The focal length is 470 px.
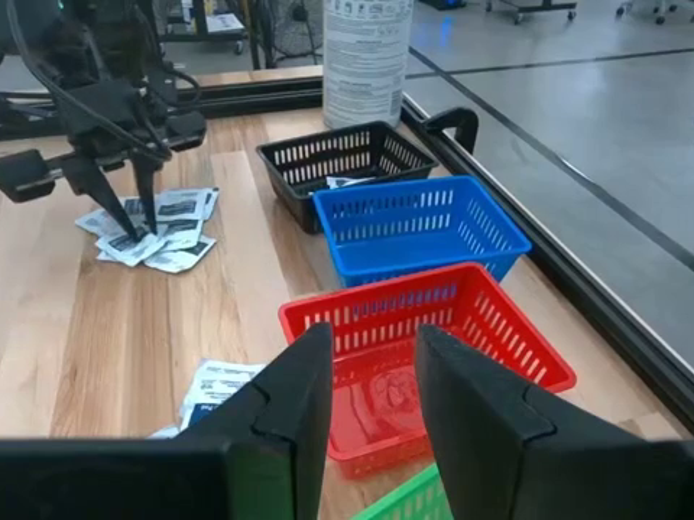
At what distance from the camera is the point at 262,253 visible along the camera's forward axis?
43.2 centimetres

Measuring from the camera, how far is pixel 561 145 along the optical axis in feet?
7.851

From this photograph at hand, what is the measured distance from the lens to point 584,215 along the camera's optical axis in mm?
1927

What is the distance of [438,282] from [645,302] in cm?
153.0

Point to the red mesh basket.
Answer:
[376,393]

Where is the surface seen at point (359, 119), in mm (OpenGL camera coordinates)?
(15, 181, -605)

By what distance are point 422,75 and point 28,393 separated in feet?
10.282

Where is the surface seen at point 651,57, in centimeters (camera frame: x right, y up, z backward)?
(220.0, 147.0, -344.5)

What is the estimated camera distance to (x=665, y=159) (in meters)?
2.293

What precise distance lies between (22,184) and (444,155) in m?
0.439

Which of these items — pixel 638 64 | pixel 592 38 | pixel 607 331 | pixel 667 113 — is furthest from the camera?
pixel 592 38

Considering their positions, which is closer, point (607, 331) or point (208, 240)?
point (607, 331)

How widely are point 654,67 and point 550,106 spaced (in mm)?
1139

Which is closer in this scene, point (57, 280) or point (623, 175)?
point (57, 280)

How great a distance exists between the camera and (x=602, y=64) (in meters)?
3.301

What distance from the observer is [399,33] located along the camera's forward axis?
0.548m

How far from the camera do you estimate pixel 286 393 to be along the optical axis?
0.070m

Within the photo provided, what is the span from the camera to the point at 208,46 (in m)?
3.321
